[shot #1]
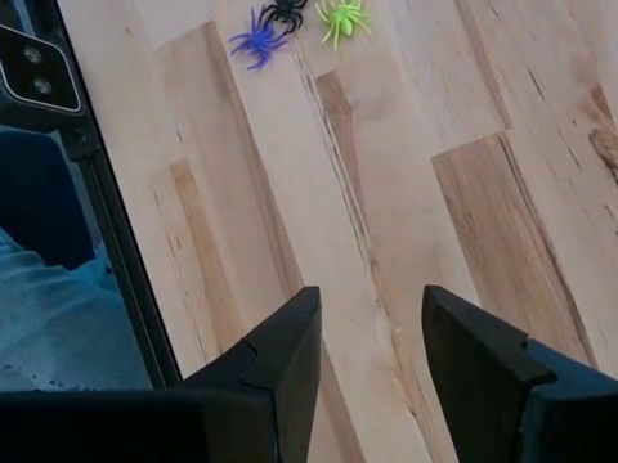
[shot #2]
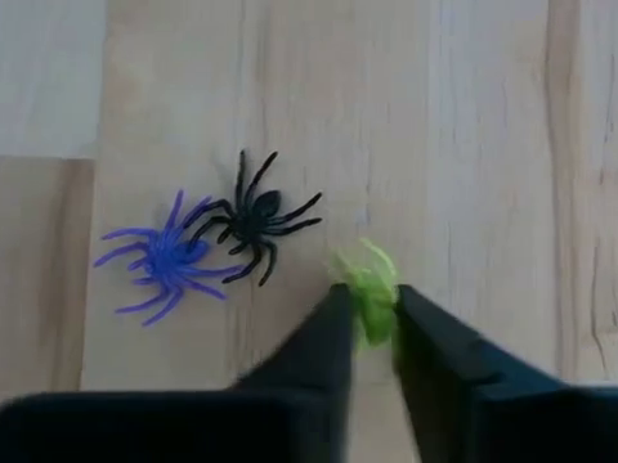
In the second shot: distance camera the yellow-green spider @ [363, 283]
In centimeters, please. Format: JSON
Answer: {"answer_cm": 10.8}
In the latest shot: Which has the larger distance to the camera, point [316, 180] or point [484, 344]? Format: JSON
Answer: {"answer": "point [316, 180]"}
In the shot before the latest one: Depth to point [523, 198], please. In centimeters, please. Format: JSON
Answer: {"answer_cm": 20.7}
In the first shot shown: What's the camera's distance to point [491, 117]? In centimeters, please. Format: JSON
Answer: {"answer_cm": 20.9}
